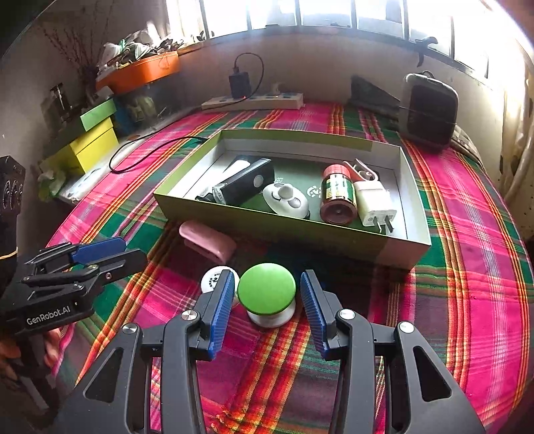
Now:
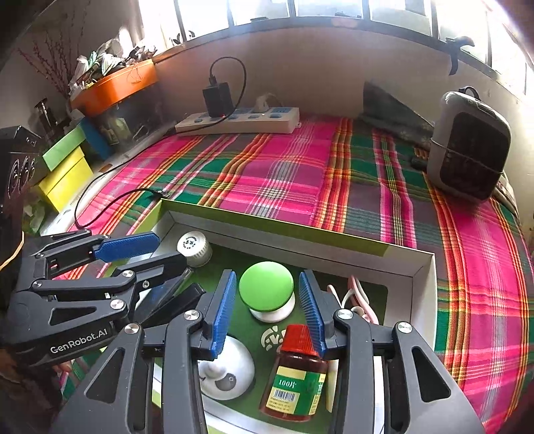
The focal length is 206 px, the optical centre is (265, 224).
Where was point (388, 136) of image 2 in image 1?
[371, 112]
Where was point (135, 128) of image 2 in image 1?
[159, 108]
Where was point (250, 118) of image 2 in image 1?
[267, 98]
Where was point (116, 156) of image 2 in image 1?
[142, 130]
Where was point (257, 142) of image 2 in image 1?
[274, 114]
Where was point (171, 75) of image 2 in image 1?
[192, 66]
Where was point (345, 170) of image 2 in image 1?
[341, 127]
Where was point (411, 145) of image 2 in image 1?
[388, 118]
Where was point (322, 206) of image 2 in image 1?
hidden
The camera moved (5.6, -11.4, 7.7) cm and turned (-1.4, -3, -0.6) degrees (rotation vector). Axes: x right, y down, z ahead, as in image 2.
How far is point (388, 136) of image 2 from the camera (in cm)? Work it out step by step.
In image 1: (371, 112)
Lens distortion: too large to triangulate
Estimated depth ~ 29.3 cm
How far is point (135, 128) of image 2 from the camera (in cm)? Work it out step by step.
In image 1: (159, 108)
Lens distortion: too large to triangulate
Estimated depth ~ 42.5 cm
